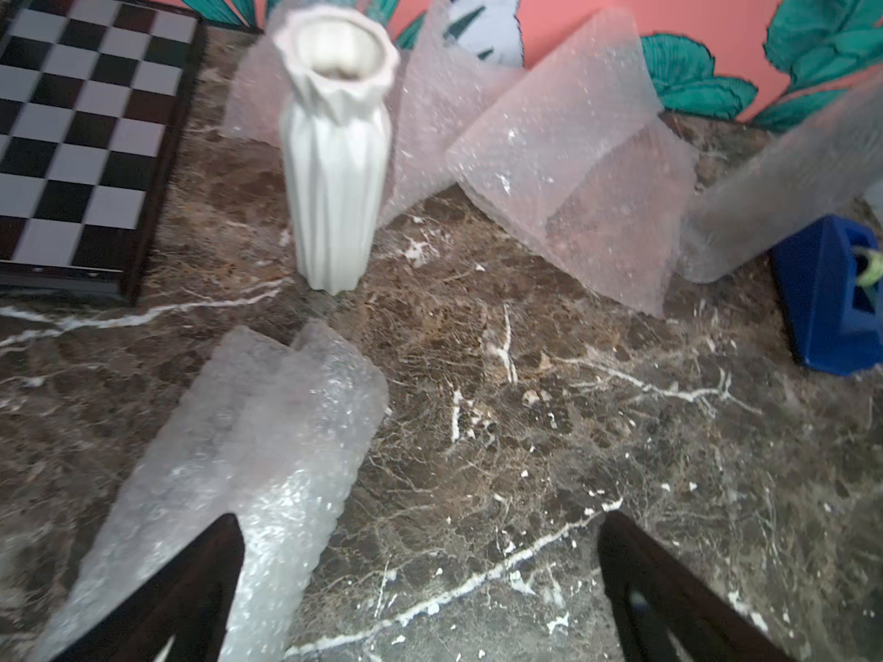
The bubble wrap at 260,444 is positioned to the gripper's left.
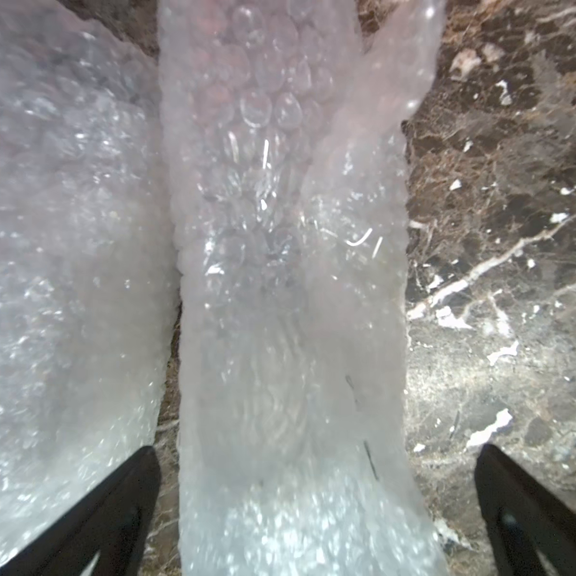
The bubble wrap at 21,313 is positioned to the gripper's left.
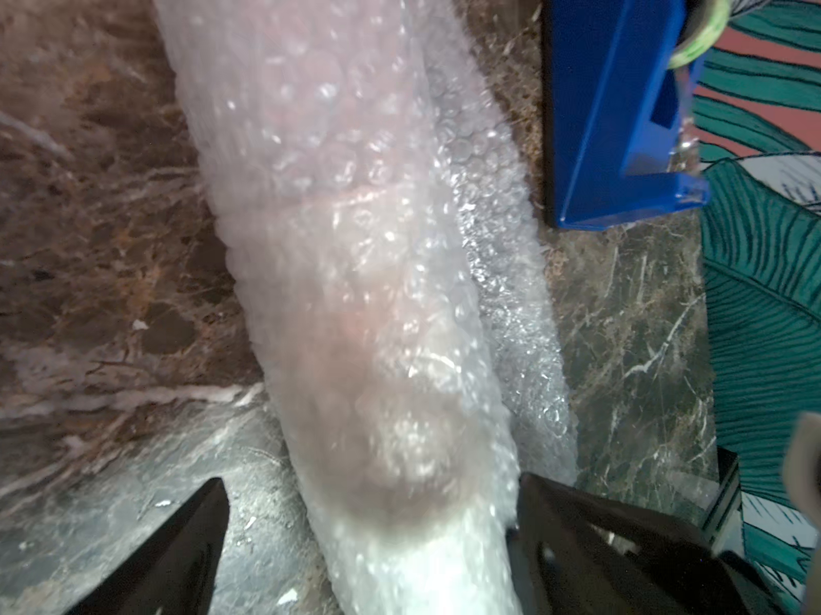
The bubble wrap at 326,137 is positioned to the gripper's left.
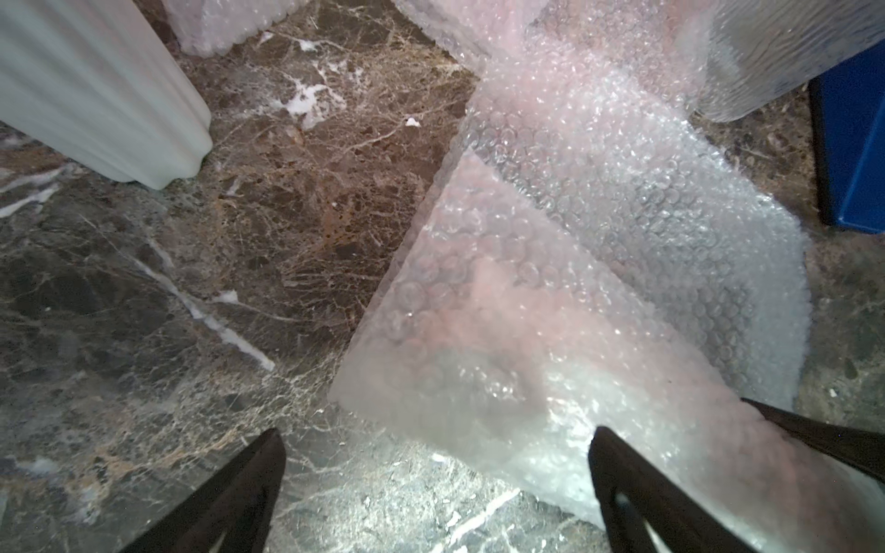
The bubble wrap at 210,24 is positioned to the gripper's left.
